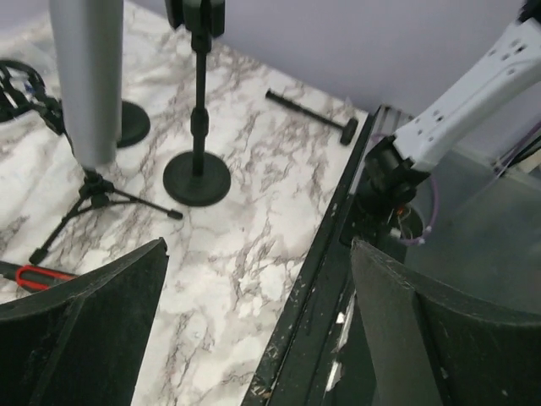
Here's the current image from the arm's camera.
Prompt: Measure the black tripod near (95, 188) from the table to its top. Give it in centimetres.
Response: approximately 8.4 cm

